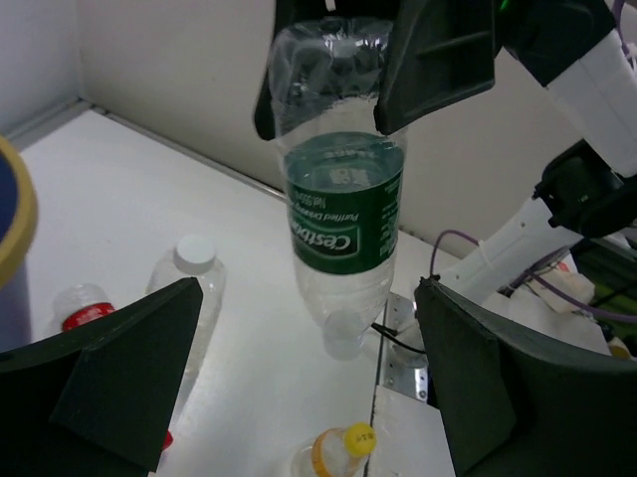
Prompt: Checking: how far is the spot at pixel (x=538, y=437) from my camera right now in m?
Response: 0.067 m.

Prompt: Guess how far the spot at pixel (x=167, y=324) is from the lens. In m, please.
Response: 0.120 m.

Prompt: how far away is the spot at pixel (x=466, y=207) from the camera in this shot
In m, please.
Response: 0.861 m.

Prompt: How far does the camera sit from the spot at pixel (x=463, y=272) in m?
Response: 0.574 m.

